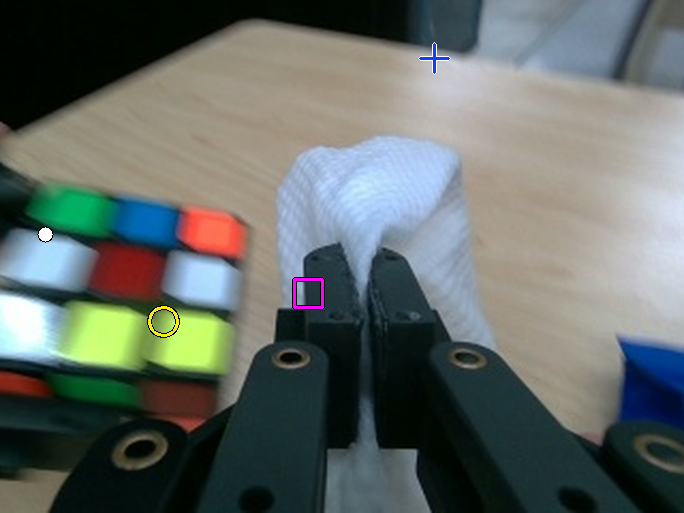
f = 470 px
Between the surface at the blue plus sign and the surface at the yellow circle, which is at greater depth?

the surface at the blue plus sign

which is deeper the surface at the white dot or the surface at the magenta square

the surface at the white dot

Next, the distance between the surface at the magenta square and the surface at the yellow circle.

roughly 42 millimetres

